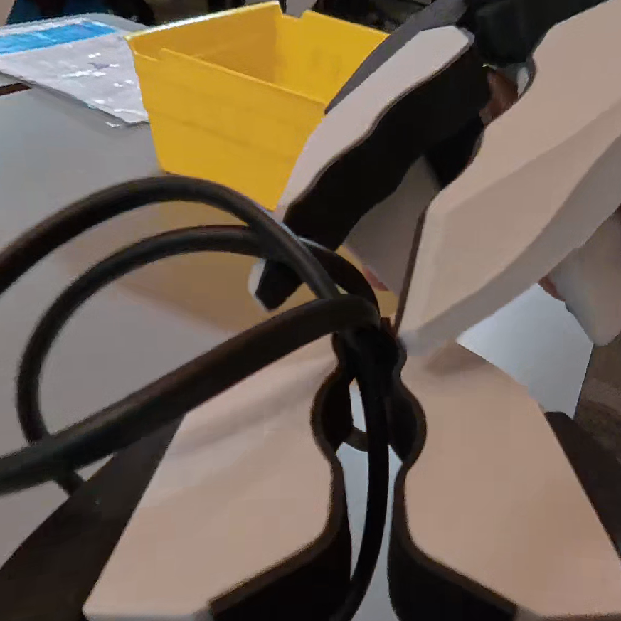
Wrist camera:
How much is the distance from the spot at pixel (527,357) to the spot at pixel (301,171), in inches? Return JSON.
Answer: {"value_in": 10.8}
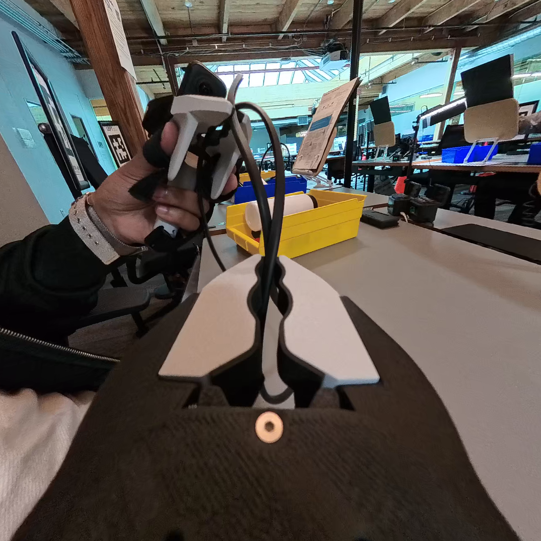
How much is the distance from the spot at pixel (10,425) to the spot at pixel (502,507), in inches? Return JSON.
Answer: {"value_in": 14.5}
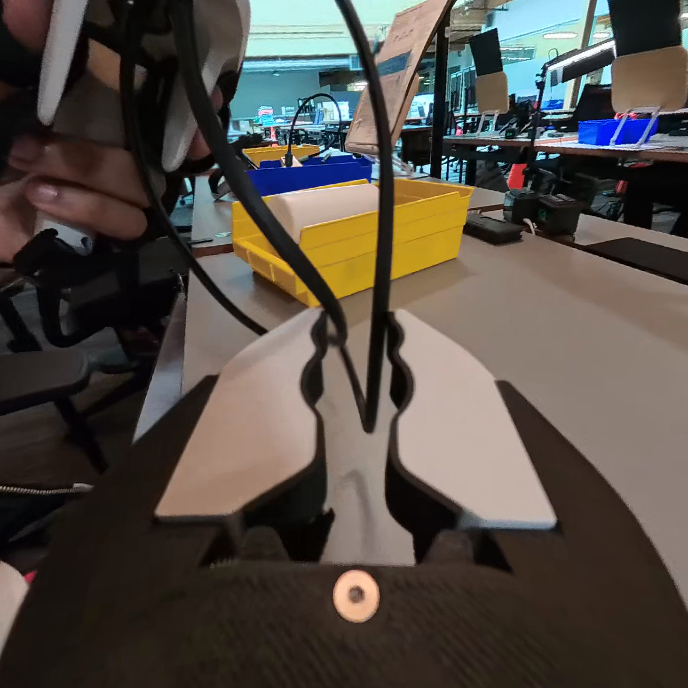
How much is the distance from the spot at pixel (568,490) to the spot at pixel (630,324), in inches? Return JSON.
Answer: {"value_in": 15.9}
